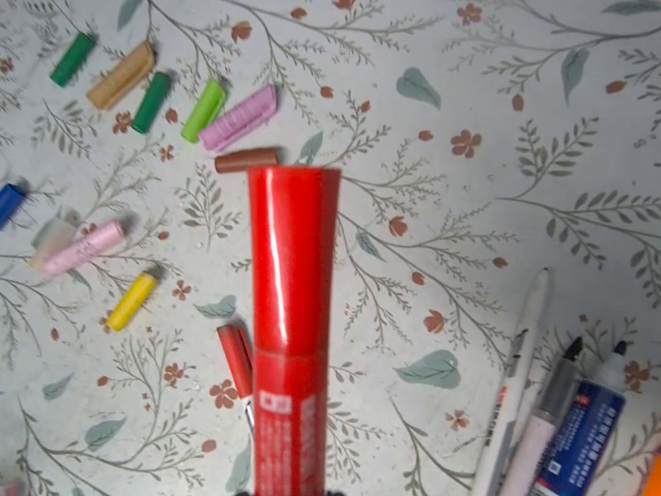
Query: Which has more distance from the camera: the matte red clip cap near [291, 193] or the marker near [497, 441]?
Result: marker
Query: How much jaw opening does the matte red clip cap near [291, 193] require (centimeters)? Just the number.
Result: 1.3
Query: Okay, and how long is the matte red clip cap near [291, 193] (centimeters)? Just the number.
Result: 3.0
